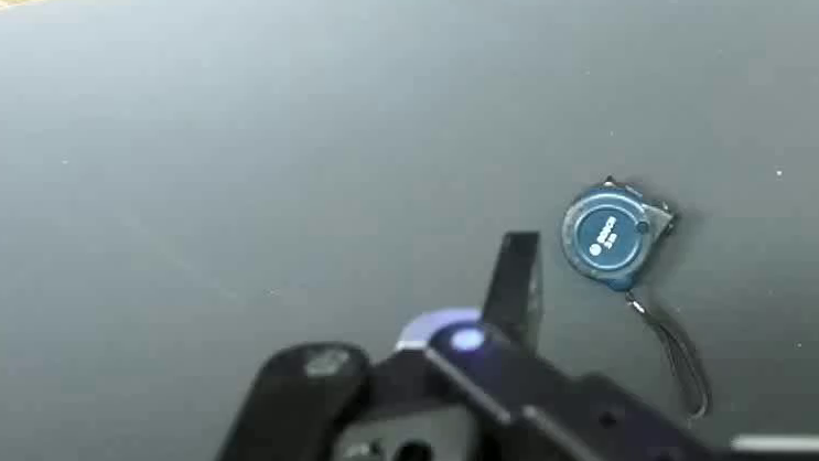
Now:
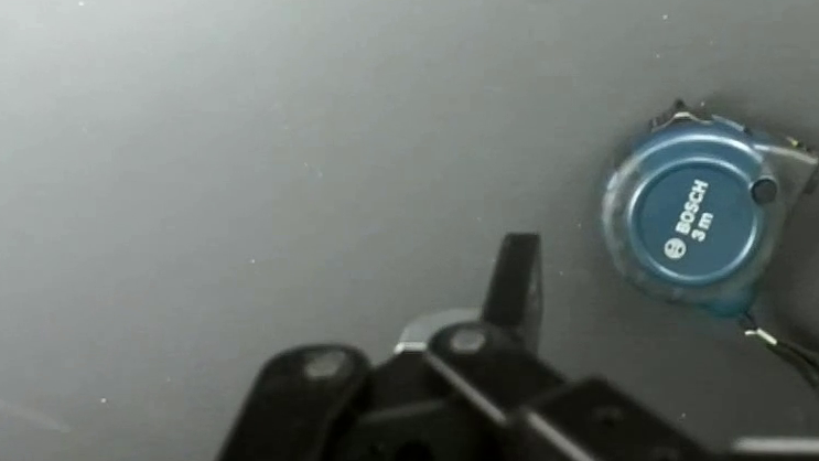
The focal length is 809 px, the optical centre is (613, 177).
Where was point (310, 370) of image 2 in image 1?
on the gripper
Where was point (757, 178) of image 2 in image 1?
[640, 220]
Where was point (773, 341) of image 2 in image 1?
[642, 310]
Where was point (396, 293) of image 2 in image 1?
[446, 255]
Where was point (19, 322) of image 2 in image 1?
[235, 239]
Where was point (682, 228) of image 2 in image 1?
[600, 240]
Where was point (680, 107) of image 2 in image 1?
[609, 180]
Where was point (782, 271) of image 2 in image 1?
[653, 275]
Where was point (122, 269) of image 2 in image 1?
[301, 219]
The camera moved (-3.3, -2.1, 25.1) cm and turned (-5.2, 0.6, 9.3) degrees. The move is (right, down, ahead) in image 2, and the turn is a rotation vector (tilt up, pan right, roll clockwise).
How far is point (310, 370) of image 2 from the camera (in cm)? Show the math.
Same point in image 1: it moves with the camera, so can't triangulate
Depth by eye ~ 10.5 cm
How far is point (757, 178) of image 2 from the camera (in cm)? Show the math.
Same point in image 1: (640, 220)
Lens distortion: small
Corrected for the turn = (640, 220) rotated by (5.2, -0.6, -9.3) degrees = (632, 143)
Disparity in x = 632 - 757 = -125 px
Pixels from centre = 632 - 613 = 19 px
Depth = (focal length * move right - pixels from centre * move ahead) / disparity = (809 * (-3.3) - 19 * 25.1) / (-125) = (-2669.7 - 476.9) / (-125) = -3146.6 / (-125) = 25.2 cm
